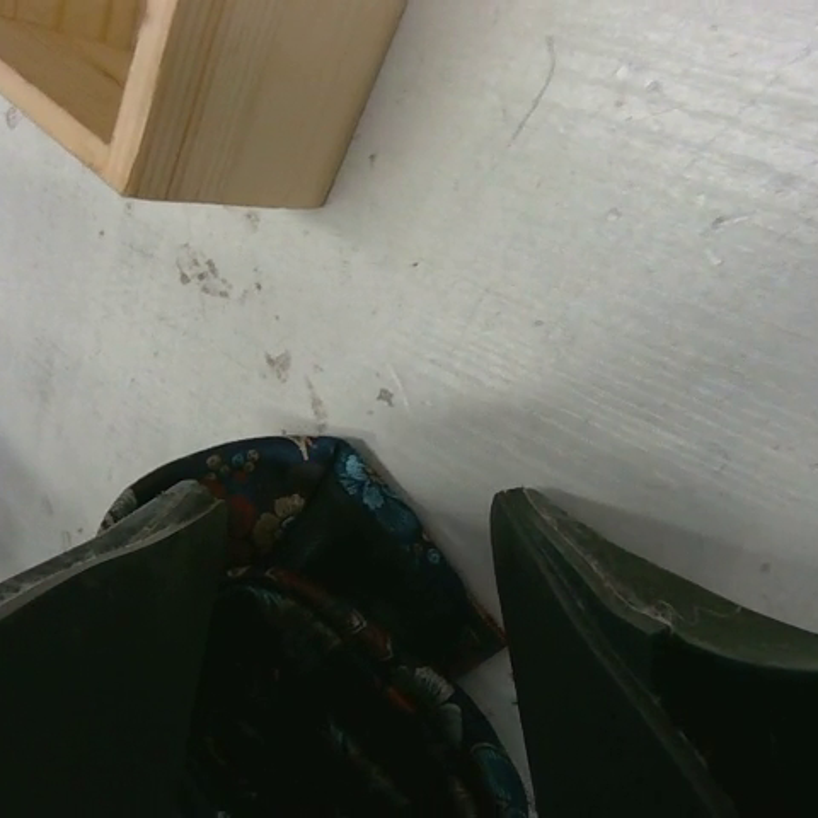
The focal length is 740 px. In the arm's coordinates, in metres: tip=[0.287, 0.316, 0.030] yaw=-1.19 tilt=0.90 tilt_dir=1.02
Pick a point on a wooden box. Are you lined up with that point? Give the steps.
Wooden box: at (201, 94)
Where the gripper would land, going straight down: (414, 474)
Gap right in the image ≈ -0.014 m
Gap up in the image ≈ 0.075 m
Image right, in the arm's axes = (cos(yaw), sin(yaw)) = (cos(-1.19), sin(-1.19)) = (0.372, -0.928)
Image up, in the arm's axes = (-sin(yaw), cos(yaw)) = (0.928, 0.372)
Move = gap right · image right + gap up · image up = -0.014 · (0.372, -0.928) + 0.075 · (0.928, 0.372) = (0.064, 0.041) m
Target = tip + move = (0.287, 0.316) + (0.064, 0.041) = (0.351, 0.357) m
Length of the move = √(0.064² + 0.041²) = 0.076 m
Lined up (within 0.02 m)? 0.076 ≥ 0.02, so no
